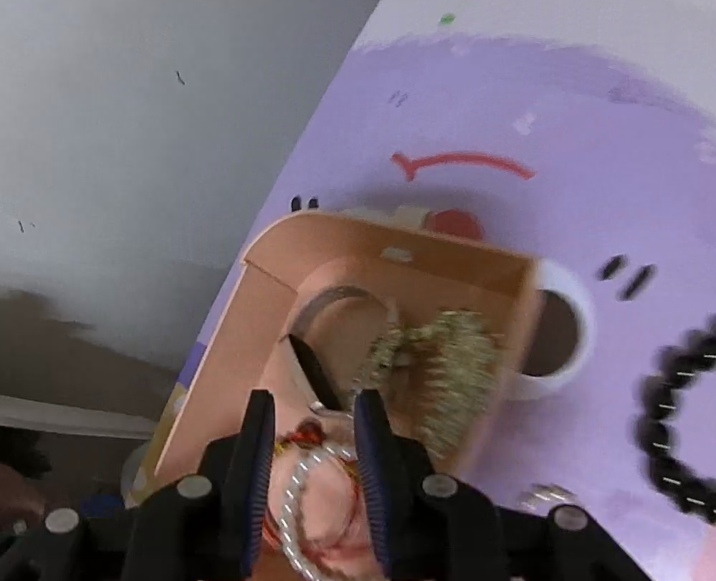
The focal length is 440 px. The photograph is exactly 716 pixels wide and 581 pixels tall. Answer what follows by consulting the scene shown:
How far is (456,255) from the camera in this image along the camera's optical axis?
176mm

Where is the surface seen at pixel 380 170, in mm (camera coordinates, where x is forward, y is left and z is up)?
(254, -14, 71)

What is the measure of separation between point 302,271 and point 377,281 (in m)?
0.041

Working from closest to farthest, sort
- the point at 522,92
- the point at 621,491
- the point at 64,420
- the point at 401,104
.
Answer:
the point at 621,491
the point at 522,92
the point at 401,104
the point at 64,420

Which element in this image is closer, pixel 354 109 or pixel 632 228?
pixel 632 228

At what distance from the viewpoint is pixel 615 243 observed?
0.595ft

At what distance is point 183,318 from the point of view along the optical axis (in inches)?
33.58

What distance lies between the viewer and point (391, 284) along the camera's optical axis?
0.220 meters

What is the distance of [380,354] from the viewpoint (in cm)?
18.6

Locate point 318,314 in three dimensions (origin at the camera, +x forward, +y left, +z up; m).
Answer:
(0.231, 0.021, -0.012)

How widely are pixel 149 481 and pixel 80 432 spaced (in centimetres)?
35.9

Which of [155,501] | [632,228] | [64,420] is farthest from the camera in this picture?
[64,420]

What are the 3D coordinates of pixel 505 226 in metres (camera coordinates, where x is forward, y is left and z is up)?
(0.209, -0.074, 0.031)

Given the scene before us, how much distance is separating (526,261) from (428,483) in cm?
9.7

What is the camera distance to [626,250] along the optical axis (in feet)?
0.584

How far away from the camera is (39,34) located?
43.7 centimetres

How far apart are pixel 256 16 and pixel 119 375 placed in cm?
76.8

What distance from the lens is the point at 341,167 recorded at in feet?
0.880

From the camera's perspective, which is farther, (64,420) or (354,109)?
(64,420)

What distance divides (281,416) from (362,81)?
0.761 ft

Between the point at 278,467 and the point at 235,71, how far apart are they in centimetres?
77.4

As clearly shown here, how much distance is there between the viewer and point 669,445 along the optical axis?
136 mm

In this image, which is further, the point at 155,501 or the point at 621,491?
the point at 621,491
